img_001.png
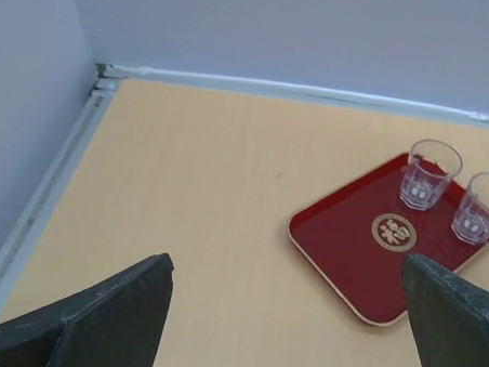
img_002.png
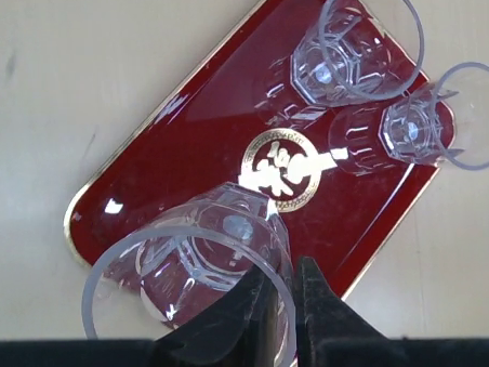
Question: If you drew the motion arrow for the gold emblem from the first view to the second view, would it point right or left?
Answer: left

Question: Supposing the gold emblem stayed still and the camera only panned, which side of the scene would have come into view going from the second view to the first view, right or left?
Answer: left

